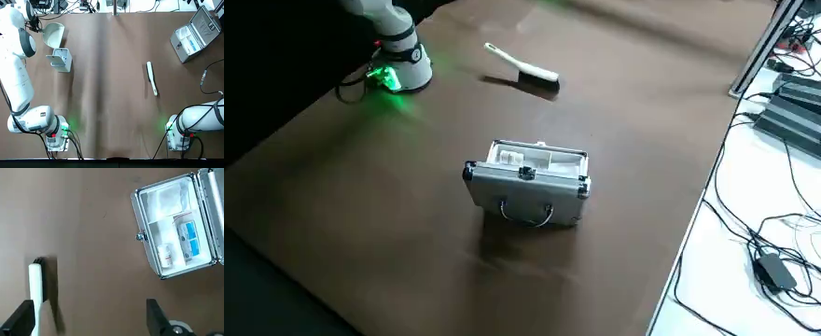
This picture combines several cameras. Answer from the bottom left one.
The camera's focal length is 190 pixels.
What's the z-distance of the blue-and-white packet at pixel (x=188, y=238) from the camera? Tell me briefly.
0.519m from the camera.
What's the fingertip-to-target distance if the target is the small white bottle at pixel (x=165, y=256)? Tell me briefly.
Close to 0.394m.
How much do the fingers need to go left or right to get in line with the blue-and-white packet at pixel (x=188, y=238)? Tell me briefly.
Probably 0.240m right.
